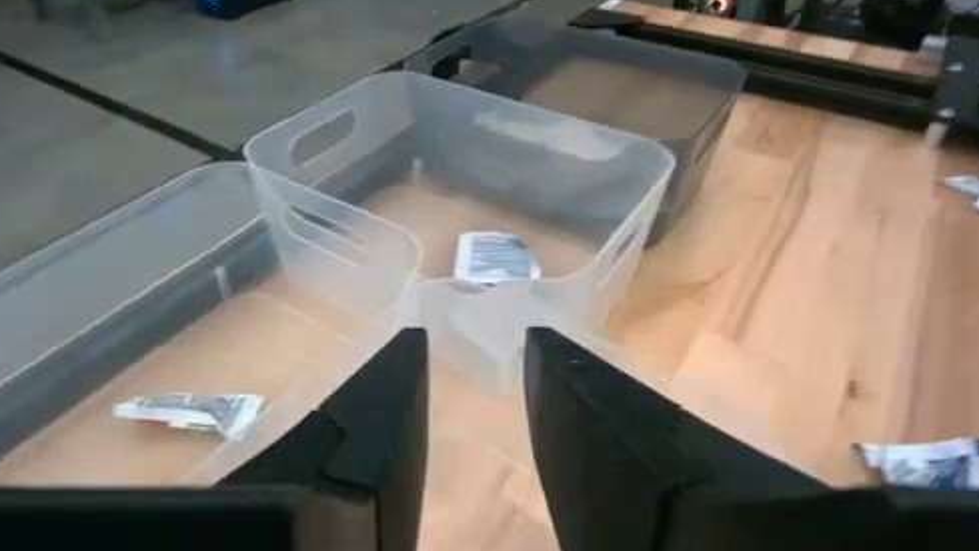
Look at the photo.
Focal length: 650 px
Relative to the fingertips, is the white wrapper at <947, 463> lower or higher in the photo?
lower
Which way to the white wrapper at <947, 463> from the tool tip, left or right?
right
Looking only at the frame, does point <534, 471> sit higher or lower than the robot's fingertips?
lower
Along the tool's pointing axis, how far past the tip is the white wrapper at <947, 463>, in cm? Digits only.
12.8
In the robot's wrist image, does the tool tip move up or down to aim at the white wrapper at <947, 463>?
down
